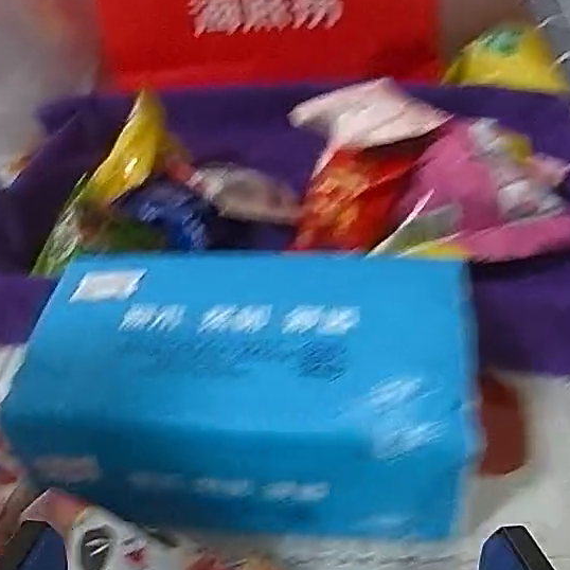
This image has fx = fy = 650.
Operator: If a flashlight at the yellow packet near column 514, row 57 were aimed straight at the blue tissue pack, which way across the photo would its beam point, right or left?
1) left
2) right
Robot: 1
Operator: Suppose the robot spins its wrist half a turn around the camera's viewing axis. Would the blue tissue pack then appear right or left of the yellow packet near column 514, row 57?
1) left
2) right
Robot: 2
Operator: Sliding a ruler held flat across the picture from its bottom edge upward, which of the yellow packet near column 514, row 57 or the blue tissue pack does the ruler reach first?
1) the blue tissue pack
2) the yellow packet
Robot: 1
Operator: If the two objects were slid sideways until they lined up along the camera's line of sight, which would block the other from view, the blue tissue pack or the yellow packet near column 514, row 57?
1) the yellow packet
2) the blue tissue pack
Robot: 2
